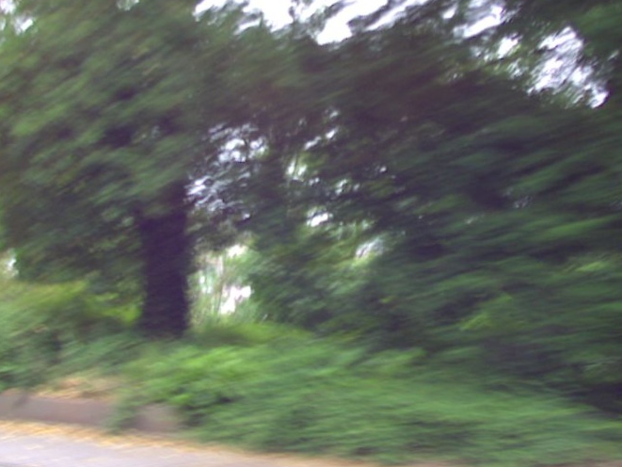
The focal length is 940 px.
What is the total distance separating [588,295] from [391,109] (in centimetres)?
259

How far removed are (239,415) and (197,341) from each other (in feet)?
6.82

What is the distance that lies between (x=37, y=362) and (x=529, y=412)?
7473mm

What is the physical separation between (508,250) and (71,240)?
254 inches

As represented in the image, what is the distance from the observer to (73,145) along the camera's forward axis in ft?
38.4

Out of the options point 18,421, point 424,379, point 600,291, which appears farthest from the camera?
point 18,421

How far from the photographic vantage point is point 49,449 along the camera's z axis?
34.2 feet

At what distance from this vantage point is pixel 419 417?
875 centimetres

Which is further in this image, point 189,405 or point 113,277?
point 113,277

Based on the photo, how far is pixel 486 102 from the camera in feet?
27.0

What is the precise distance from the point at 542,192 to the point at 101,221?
6.95 meters

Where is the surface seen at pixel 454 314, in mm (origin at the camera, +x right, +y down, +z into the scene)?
(1371, 762, 9130)

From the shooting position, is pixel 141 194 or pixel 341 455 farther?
pixel 141 194

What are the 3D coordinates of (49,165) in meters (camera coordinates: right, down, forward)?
(-3.41, -0.86, 12.13)

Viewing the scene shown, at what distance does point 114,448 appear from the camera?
34.4ft

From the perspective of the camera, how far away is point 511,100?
27.7 ft

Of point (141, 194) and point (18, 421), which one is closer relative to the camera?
point (141, 194)

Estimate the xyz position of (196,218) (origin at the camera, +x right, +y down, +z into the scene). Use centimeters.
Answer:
(-165, -19, 1334)

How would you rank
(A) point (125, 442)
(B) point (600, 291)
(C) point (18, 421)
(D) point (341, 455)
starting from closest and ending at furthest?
(B) point (600, 291), (D) point (341, 455), (A) point (125, 442), (C) point (18, 421)

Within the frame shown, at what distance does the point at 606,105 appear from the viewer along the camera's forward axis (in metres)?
9.20

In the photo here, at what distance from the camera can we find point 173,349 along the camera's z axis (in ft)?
37.0

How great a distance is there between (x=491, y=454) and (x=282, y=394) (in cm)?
240

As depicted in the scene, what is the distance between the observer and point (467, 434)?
8673 millimetres
